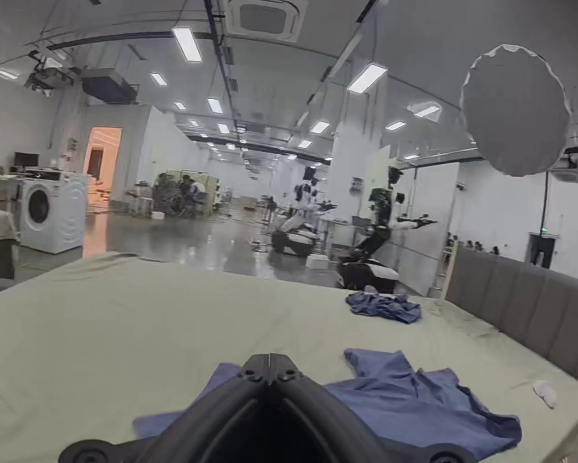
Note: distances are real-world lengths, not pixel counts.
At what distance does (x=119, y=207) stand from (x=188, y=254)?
14.296ft

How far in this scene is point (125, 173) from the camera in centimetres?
614.5

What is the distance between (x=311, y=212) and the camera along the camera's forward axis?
4649 mm

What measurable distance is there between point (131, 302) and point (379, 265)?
9.651 ft

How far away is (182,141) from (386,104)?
21.279 feet

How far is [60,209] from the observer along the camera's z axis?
1.86 metres

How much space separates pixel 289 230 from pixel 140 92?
20.472ft

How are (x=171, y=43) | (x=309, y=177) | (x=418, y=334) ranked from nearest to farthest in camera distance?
1. (x=418, y=334)
2. (x=309, y=177)
3. (x=171, y=43)

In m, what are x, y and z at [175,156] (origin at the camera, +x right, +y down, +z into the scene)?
(-3.469, -2.366, 7.305)

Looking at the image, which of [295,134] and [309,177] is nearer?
[309,177]

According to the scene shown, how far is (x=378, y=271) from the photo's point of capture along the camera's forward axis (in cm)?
282.6

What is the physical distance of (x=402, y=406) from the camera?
0.41 m

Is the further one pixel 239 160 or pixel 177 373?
pixel 239 160

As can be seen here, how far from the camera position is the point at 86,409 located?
0.798 ft

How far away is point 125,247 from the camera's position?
2.92 m

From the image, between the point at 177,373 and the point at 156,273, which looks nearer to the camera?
the point at 177,373

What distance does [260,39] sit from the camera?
224.45 inches

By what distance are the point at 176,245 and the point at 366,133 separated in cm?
542.3

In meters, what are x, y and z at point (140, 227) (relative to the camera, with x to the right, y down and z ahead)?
(-2.804, -0.109, 4.375)

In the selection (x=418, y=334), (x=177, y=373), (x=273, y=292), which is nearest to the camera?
(x=177, y=373)

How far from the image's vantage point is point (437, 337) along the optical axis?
80.5 cm

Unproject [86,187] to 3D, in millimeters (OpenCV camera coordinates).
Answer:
(-2222, -519, 2263)

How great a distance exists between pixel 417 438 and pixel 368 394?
5.58 inches
